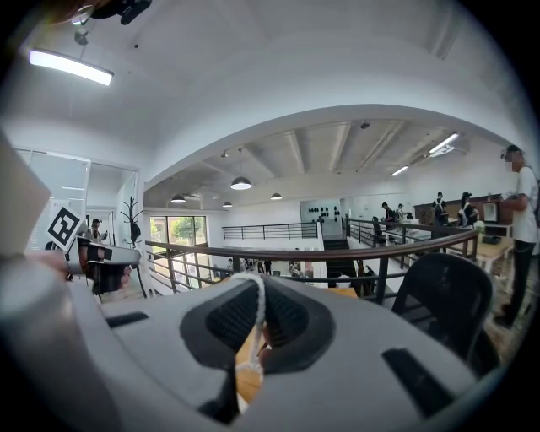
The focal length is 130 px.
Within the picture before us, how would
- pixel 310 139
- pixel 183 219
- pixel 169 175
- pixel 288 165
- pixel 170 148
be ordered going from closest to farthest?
pixel 170 148, pixel 169 175, pixel 310 139, pixel 288 165, pixel 183 219

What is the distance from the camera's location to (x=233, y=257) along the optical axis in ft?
3.931

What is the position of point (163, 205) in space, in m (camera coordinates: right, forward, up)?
(-4.162, 4.515, 0.435)

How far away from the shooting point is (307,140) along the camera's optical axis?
3627 mm

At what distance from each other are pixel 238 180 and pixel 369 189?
5935mm

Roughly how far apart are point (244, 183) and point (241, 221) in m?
4.719

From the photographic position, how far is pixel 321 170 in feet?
18.860

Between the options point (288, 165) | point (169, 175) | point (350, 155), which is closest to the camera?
point (169, 175)

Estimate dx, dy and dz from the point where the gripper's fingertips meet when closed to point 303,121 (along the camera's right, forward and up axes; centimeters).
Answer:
(37.9, 89.7, 92.9)

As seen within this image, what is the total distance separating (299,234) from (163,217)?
6681mm

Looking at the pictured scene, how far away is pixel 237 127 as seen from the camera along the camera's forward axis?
111.3cm

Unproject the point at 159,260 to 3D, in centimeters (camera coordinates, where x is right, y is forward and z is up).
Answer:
(-444.9, 439.5, -189.9)

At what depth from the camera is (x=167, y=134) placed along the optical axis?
162.7cm

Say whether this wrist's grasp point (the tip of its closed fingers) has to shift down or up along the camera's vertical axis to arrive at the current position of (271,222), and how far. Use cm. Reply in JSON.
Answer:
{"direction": "down", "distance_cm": 30.0}

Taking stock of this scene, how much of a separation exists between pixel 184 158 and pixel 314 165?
543.9 cm

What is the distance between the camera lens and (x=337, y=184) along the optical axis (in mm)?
5533

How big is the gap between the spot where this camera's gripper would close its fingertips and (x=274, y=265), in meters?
6.921

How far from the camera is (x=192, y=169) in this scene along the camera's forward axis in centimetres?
454.7

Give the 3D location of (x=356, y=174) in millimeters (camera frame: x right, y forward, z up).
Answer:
(4454, 5162, 1995)

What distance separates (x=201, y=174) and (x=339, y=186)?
6.393 meters

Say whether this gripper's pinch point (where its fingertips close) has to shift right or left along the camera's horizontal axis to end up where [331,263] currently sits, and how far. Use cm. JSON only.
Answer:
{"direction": "right", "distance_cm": 246.7}

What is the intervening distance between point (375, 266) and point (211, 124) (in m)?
4.584

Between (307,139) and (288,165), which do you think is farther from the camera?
(288,165)

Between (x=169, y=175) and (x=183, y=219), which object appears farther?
(x=183, y=219)

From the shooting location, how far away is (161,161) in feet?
5.501

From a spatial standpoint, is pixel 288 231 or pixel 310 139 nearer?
pixel 310 139

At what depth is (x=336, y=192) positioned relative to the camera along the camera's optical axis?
18.273 feet
